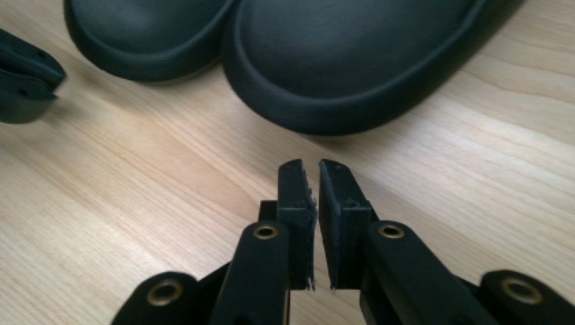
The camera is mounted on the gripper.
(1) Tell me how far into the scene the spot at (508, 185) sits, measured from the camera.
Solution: 123mm.
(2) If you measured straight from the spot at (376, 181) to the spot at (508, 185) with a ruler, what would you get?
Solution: 54mm.
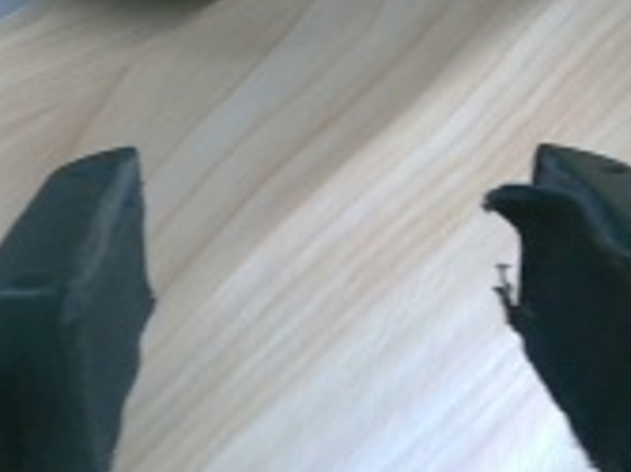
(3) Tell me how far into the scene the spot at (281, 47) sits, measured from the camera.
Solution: 217mm.
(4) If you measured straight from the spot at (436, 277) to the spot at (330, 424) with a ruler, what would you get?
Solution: 46mm.
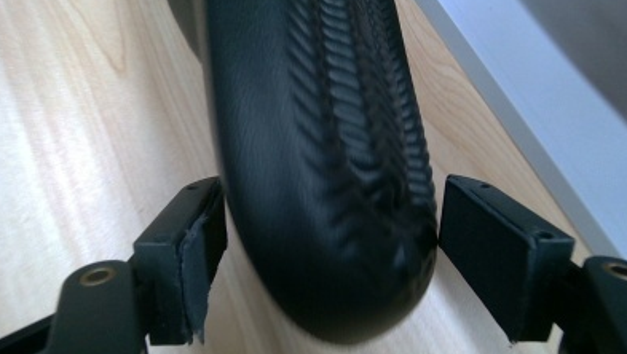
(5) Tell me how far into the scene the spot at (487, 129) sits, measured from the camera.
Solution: 185mm.
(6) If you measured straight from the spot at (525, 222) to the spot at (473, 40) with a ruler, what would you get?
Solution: 153mm.
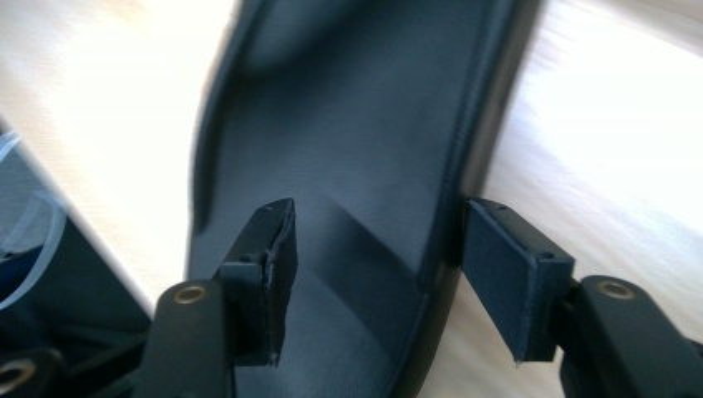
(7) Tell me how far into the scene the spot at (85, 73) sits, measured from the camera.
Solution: 183mm.
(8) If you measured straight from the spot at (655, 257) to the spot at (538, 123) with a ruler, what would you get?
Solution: 58mm.
